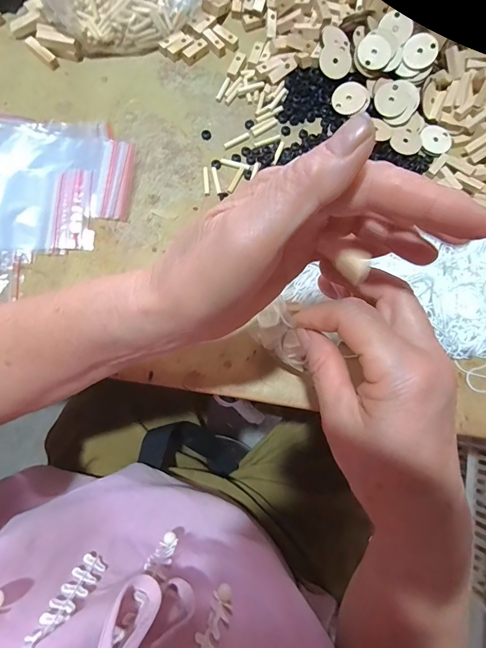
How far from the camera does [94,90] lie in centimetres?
40.0

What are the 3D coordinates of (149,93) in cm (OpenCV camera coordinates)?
(-10.2, -25.1, 40.0)

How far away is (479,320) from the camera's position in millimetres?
323

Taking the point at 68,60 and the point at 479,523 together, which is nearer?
the point at 68,60

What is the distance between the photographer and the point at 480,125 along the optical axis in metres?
0.373

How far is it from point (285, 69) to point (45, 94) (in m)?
0.259

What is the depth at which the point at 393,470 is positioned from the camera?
167 mm

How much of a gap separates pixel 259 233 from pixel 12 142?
1.217 feet

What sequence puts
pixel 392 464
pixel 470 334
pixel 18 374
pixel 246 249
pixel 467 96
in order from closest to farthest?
pixel 246 249, pixel 392 464, pixel 18 374, pixel 470 334, pixel 467 96

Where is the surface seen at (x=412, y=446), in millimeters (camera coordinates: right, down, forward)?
(76, 55, 164)

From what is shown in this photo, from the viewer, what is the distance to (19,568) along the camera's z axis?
207mm

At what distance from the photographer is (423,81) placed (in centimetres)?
38.8

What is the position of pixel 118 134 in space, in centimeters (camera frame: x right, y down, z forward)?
(-13.1, -19.8, 38.6)

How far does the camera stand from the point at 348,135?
0.414 ft

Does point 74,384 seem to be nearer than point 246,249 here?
No

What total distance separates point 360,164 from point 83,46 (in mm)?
433

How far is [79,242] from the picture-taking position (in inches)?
14.10

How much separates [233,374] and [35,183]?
0.892 feet

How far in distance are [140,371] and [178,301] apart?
0.629 feet

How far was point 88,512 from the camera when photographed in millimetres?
265

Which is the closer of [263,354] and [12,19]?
[263,354]

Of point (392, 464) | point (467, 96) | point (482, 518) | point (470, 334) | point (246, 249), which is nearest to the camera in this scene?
point (246, 249)

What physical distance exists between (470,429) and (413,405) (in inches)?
8.33
